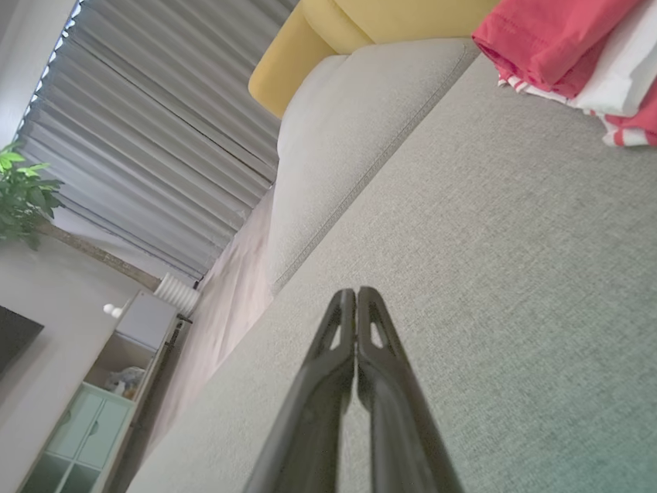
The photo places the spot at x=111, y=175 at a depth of 3.64 m.
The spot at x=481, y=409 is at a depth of 0.15 m.
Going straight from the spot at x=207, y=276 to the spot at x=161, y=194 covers 0.88 m.
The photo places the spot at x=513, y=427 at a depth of 0.14 m.
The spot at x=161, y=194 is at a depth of 3.74 m.
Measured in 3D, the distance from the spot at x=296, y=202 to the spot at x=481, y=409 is 0.61 m.
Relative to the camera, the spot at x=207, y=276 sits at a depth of 3.81 m.
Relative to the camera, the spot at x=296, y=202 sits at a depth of 0.73 m.
